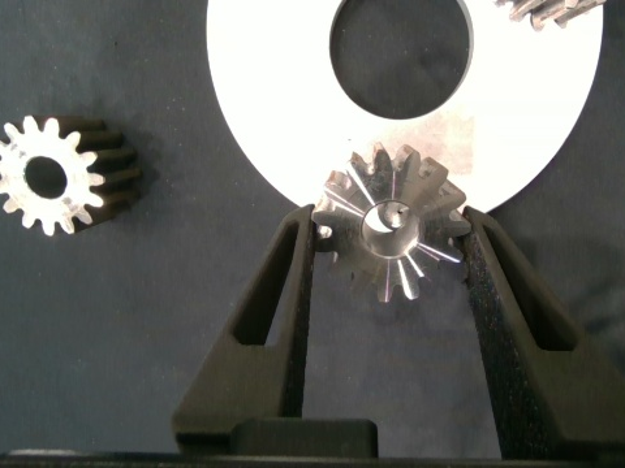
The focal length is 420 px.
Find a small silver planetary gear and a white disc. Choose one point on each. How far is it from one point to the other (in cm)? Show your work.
Small silver planetary gear: at (67, 169), depth ≈ 14.5 cm
White disc: at (495, 134), depth ≈ 15.7 cm
Gap in the image plane ≈ 15.3 cm
Depth gap = 15.7 − 14.5 = 1.2 cm
Distance = √(gap in the image plane² + depth gap²) = √(15.3² + 1.2²) = 15.3 cm
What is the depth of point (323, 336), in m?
0.188
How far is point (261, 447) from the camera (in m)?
0.060
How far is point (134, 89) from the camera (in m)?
0.161
